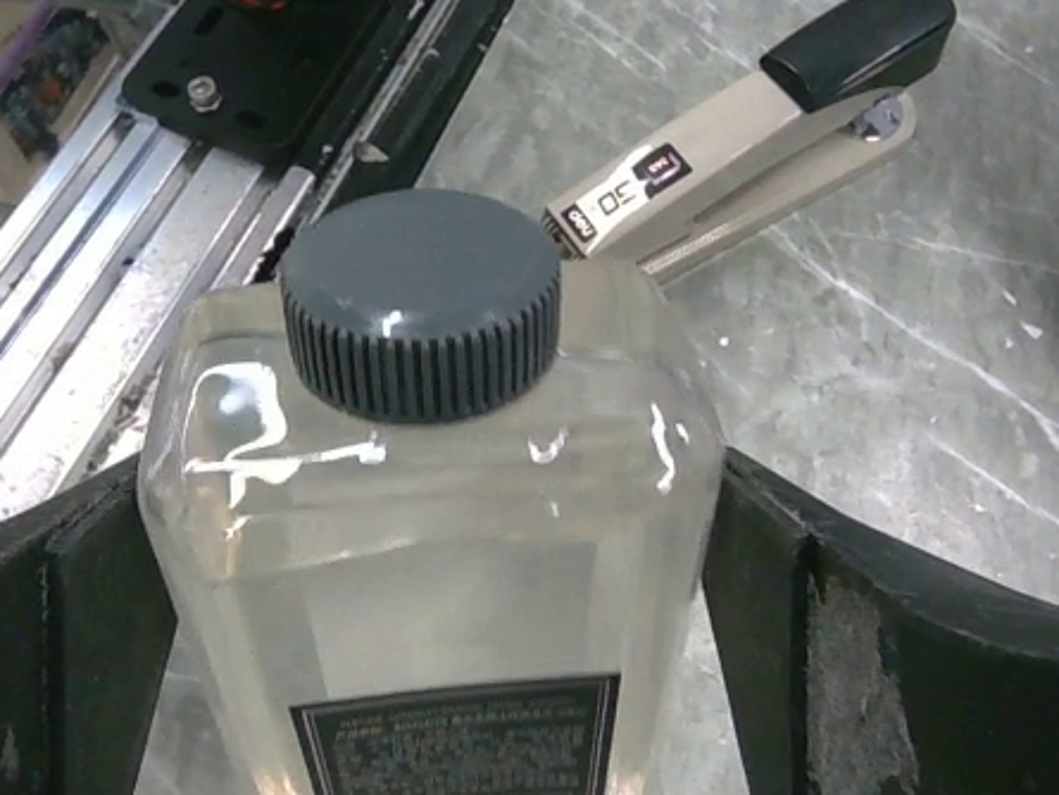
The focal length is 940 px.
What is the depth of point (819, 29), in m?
0.288
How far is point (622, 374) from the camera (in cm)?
10.8
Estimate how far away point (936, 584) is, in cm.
8.7
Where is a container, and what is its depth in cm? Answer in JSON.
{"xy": [434, 453], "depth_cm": 10.2}
